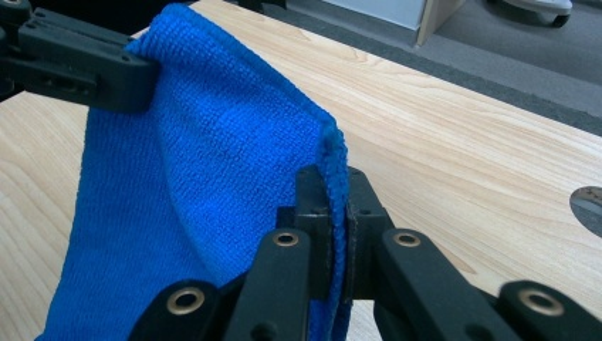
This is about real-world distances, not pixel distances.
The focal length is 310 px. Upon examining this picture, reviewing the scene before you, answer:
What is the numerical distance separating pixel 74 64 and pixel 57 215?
21.2 centimetres

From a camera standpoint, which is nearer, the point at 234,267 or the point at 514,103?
the point at 234,267

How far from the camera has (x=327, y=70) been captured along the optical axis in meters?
0.355

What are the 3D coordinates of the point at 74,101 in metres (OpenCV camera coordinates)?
(-0.081, -0.024, 0.109)

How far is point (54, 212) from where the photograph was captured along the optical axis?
25.7 centimetres

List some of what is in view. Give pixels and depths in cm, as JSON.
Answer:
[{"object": "blue cloth", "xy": [213, 171], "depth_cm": 11.2}]

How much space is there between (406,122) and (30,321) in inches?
13.08

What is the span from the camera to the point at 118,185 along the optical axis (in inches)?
5.17

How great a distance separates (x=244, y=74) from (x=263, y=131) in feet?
0.093

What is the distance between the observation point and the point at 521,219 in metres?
0.231

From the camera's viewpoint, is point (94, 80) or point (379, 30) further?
point (379, 30)

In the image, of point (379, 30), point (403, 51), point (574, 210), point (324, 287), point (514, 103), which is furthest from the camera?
point (379, 30)

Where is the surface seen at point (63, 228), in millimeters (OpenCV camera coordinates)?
(-192, 47, 247)

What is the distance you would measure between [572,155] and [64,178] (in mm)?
451

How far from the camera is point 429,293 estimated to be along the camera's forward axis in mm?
52

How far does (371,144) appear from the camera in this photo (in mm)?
284

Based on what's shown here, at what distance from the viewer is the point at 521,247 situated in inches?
8.60

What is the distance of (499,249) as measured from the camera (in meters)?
0.219
